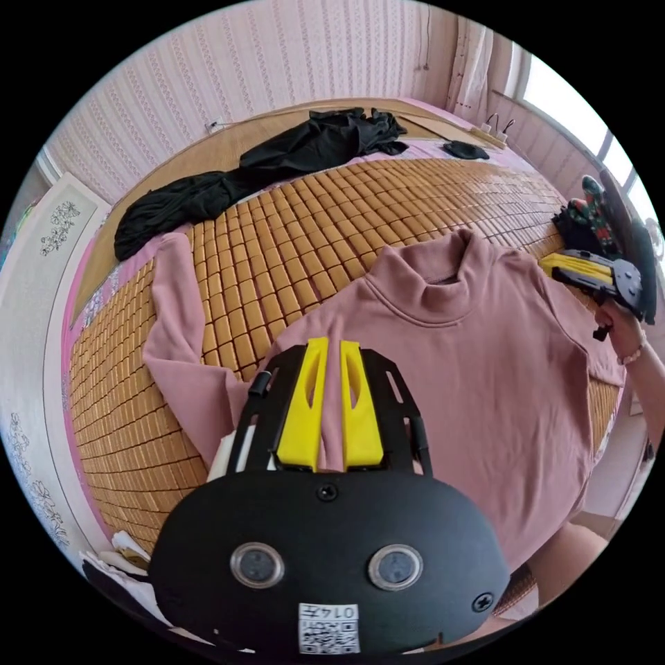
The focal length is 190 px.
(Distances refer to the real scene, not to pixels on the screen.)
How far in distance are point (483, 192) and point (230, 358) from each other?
66.0 centimetres

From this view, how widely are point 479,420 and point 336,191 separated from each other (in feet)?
1.463

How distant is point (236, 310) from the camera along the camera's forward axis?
255mm

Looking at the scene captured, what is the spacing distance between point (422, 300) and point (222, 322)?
270 mm

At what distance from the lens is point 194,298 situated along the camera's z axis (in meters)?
0.237

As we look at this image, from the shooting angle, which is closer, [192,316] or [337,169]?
[192,316]

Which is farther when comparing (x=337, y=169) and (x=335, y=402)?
(x=337, y=169)

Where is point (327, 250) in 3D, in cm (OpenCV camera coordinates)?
(-1.3, -13.3, 27.8)

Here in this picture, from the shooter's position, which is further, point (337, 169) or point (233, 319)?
point (337, 169)

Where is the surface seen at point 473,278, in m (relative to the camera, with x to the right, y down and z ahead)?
(0.195, -0.084, 0.228)

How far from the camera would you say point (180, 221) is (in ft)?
1.063

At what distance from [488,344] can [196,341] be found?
1.303 ft

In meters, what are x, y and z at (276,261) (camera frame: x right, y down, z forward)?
(-0.091, -0.118, 0.277)

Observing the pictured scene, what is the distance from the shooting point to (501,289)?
23.0cm

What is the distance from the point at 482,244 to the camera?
23.5 cm

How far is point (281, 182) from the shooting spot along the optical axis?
0.342 meters

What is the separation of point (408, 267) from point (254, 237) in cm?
25.8

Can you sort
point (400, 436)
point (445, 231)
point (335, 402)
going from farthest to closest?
point (445, 231) → point (335, 402) → point (400, 436)

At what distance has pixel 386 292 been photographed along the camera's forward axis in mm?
230

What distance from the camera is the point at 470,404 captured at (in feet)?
0.633

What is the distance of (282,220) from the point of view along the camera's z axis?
305 mm

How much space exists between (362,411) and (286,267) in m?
0.253

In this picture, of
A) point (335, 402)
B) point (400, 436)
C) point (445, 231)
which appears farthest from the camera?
point (445, 231)
